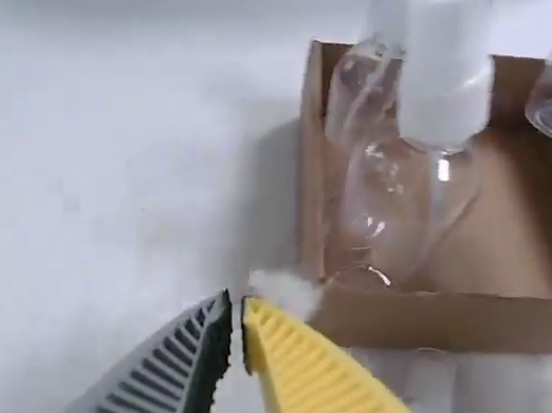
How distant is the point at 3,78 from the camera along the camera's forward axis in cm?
31.3

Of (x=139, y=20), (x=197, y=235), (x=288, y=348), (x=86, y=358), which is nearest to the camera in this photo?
(x=288, y=348)

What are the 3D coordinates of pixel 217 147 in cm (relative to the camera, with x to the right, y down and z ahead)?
(-3.5, -3.5, 28.2)

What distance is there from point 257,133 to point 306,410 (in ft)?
0.725

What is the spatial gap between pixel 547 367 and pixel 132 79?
0.940 ft

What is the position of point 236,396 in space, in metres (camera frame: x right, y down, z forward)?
(-0.016, 0.075, 0.188)

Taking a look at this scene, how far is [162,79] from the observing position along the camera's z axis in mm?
323

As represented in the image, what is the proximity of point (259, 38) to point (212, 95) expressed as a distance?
0.079m

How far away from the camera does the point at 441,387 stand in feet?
0.645

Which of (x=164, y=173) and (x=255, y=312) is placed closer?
(x=255, y=312)

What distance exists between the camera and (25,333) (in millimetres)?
200

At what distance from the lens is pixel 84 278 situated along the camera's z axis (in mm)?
218

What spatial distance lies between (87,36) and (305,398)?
34.0 cm

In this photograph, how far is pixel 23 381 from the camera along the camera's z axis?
0.187 m

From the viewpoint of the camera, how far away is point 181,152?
0.278m

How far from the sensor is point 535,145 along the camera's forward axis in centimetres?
29.4

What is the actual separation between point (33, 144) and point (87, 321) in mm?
125

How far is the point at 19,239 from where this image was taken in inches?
9.09

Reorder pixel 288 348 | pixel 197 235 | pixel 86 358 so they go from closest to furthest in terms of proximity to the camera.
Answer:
pixel 288 348 < pixel 86 358 < pixel 197 235

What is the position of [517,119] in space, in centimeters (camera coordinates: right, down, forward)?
(14.9, -5.3, 29.9)

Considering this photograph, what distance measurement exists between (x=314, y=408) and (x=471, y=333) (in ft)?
0.416

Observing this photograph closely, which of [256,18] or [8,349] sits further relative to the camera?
[256,18]

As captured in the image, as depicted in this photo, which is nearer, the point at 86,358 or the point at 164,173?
the point at 86,358
